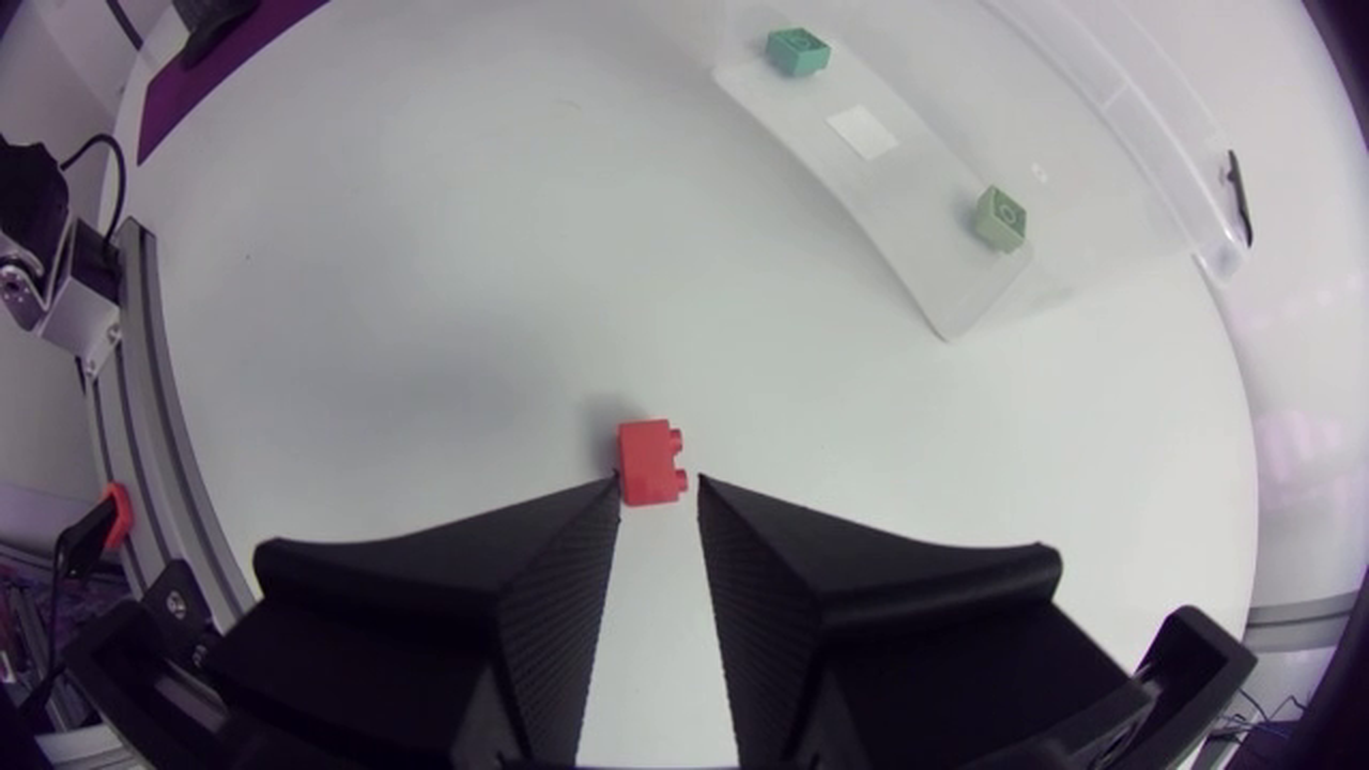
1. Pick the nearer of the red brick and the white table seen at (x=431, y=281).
red brick
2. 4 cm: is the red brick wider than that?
nope
